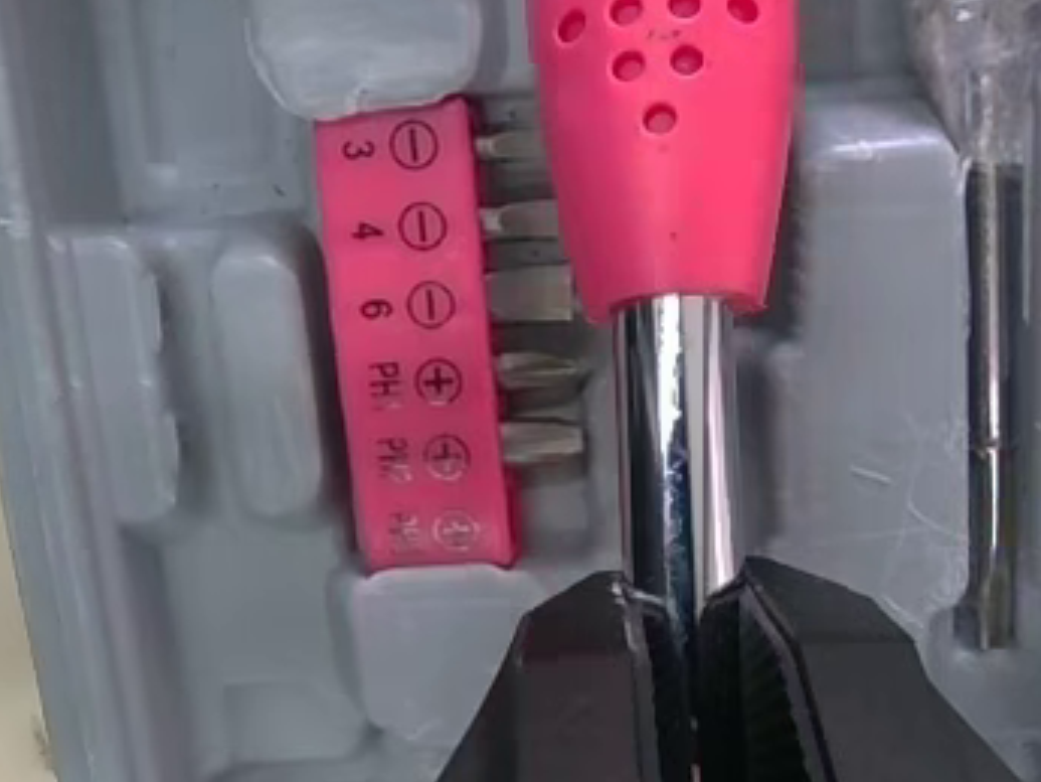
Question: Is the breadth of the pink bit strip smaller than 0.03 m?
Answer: Yes.

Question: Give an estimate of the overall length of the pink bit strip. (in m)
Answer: 0.046

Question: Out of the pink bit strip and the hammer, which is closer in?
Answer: hammer

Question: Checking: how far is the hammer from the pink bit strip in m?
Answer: 0.041

